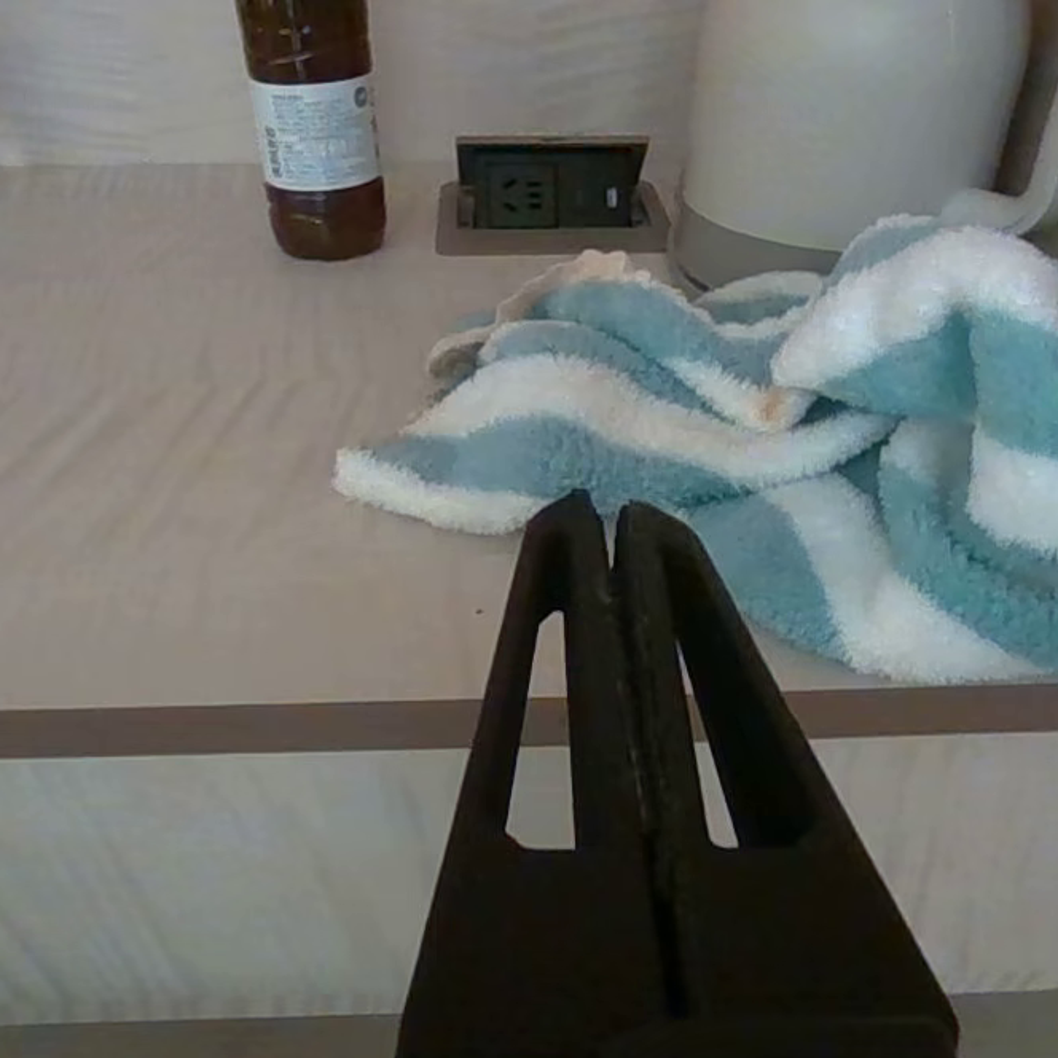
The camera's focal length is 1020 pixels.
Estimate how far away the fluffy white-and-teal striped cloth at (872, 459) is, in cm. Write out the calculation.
Real span ≈ 12.2 cm
Edge pixels: (808, 649), (951, 228)
Apparent span = √((951 - 808)² + (649 - 228)²) = 445 px
Distance = focal length · real span / apparent span = 1020 · 12.2 / 445 = 28.0 cm
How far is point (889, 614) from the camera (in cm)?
29.6
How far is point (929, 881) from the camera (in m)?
0.36
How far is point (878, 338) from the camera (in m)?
0.29
